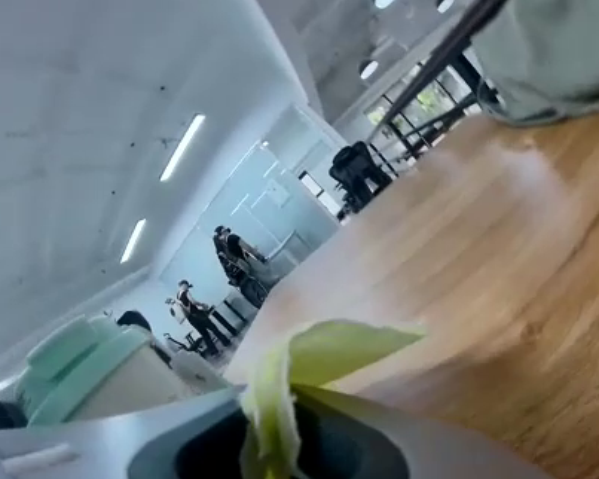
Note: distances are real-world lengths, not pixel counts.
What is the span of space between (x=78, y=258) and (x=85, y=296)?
0.91 metres

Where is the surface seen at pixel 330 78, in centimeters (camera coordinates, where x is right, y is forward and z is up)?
(90.1, 550.8, 432.7)

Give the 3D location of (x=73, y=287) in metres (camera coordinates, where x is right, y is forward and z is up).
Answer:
(-4.589, 3.180, -0.828)

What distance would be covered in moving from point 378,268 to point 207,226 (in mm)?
4659

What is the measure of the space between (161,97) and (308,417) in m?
4.23

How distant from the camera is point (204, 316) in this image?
3804 millimetres

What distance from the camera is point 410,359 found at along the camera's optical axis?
0.557ft

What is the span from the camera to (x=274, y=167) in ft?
13.40

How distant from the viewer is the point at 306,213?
4.17 metres

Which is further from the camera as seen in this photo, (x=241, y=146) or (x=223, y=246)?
(x=241, y=146)

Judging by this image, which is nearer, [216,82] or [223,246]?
[223,246]

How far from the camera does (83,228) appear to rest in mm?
3194

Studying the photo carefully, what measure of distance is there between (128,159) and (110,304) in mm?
3147

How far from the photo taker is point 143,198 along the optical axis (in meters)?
4.26

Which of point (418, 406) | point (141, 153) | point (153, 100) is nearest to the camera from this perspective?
point (418, 406)

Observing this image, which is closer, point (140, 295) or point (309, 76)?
point (309, 76)

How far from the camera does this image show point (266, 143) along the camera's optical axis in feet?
13.68

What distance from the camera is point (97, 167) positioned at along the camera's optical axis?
2.73 m

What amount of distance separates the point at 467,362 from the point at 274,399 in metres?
0.14

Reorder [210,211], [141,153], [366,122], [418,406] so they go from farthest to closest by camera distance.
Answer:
[366,122] > [210,211] > [141,153] > [418,406]

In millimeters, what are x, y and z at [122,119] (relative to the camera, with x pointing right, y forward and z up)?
(-2521, 2587, 1878)

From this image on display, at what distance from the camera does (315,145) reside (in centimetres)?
570.8

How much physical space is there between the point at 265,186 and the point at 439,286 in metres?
4.16
